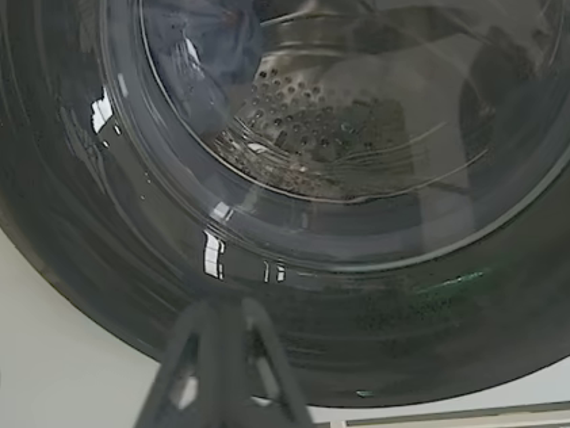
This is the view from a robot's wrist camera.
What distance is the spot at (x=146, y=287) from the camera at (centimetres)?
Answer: 42.6 centimetres
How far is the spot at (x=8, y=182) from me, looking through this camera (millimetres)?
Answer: 396 millimetres
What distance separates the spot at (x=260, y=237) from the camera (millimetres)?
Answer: 458 millimetres
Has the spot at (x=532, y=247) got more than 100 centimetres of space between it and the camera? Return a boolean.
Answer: false
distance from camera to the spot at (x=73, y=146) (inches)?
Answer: 15.4 inches
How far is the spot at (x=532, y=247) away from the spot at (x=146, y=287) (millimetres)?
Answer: 240 millimetres
